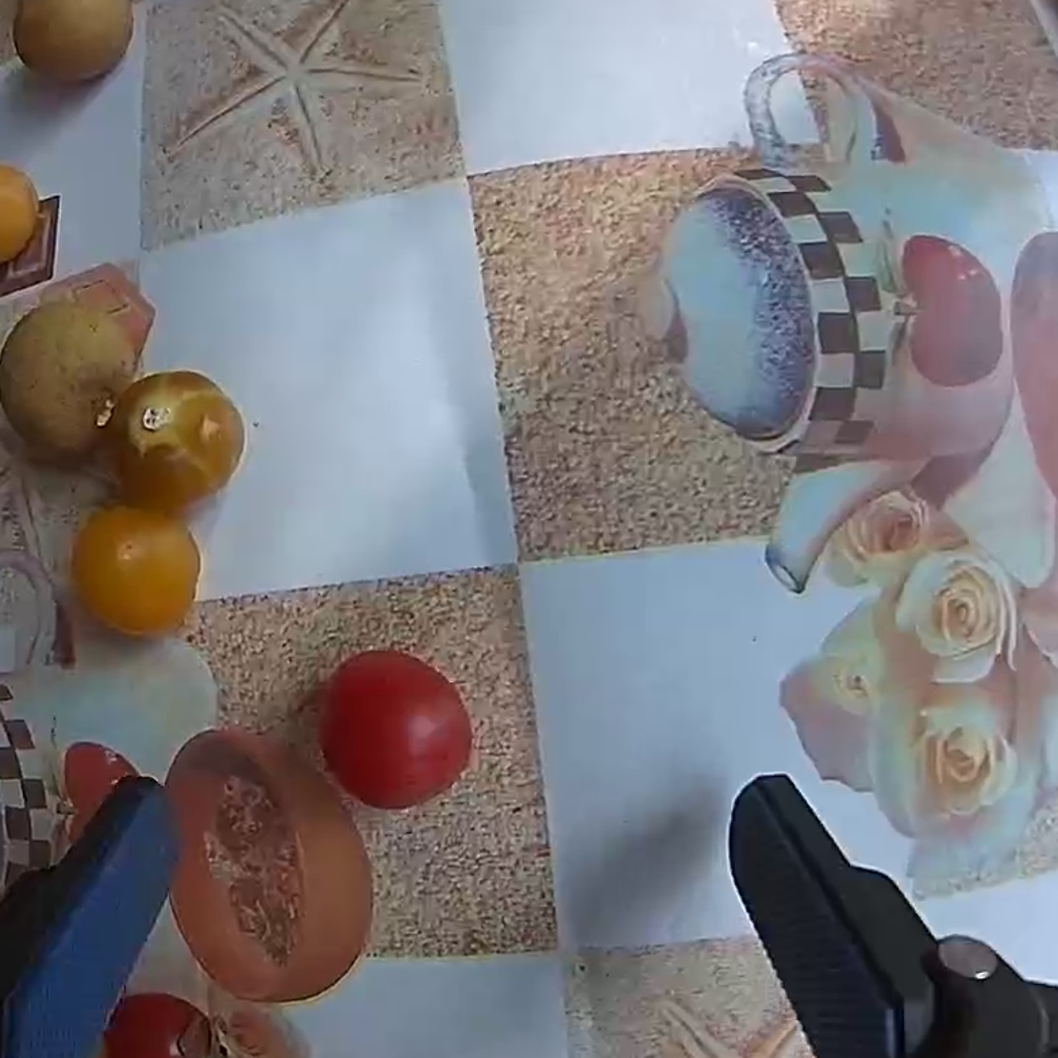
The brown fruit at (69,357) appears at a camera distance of 122 mm.
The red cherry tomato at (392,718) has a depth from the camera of 116 mm.
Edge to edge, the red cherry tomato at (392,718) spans 22 mm.
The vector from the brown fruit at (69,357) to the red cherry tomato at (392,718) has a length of 78 mm.
